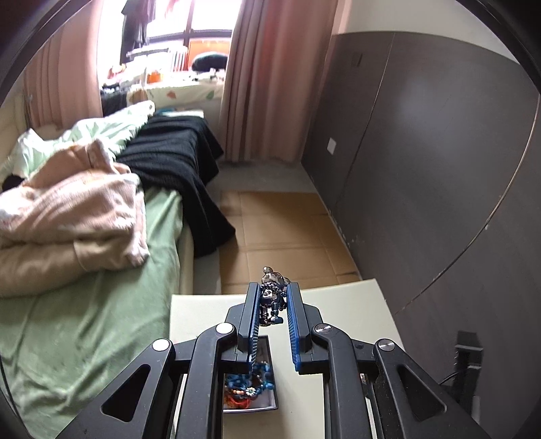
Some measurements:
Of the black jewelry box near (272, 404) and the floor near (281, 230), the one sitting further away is the floor.
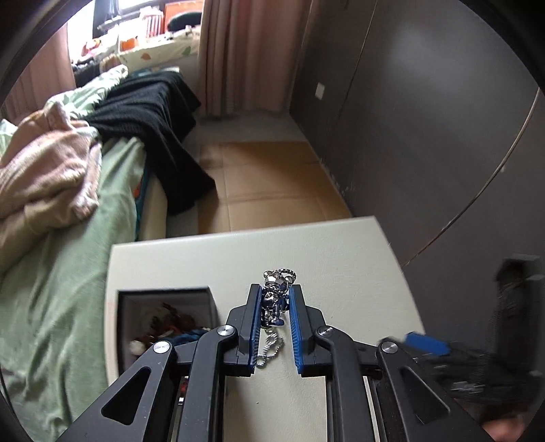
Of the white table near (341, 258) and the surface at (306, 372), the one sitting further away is the white table near (341, 258).
